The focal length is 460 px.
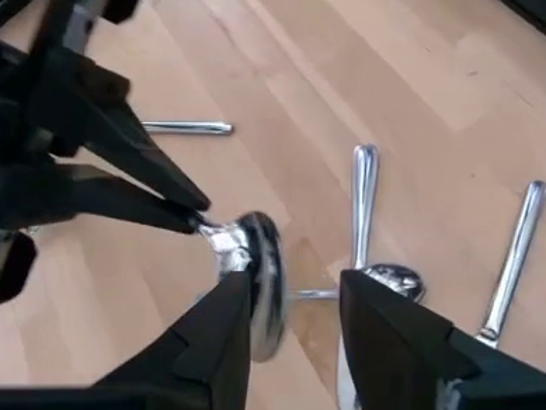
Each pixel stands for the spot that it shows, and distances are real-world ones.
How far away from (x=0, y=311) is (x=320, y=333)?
1.068 ft

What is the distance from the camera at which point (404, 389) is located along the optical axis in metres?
0.071

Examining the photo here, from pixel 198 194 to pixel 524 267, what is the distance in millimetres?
238

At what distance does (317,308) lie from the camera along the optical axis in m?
0.344

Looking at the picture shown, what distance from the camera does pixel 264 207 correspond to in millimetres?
388

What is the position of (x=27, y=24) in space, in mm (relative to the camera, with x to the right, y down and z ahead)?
(-325, -239, 590)

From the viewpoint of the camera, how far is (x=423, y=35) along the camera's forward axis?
0.397 metres

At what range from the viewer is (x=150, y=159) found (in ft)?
0.605

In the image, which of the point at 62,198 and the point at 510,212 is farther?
the point at 510,212

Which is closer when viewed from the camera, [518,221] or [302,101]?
[518,221]

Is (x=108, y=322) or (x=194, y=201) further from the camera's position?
(x=108, y=322)

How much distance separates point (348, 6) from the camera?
0.433m

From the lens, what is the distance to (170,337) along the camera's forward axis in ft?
0.230

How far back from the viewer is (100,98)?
187 millimetres

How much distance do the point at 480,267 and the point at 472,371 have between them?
0.283 m

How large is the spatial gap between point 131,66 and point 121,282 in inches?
9.54

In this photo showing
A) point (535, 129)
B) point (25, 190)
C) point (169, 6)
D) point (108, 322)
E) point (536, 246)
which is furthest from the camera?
point (169, 6)

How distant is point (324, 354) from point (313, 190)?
130mm

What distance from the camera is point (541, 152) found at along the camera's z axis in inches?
13.14

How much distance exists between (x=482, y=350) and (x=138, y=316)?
0.362 meters

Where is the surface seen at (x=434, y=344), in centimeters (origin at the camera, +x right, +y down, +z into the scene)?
(2.4, 2.1, 7.0)

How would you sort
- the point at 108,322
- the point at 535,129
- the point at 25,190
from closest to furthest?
1. the point at 25,190
2. the point at 535,129
3. the point at 108,322

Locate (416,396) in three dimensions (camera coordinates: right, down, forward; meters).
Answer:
(0.021, 0.028, 0.068)
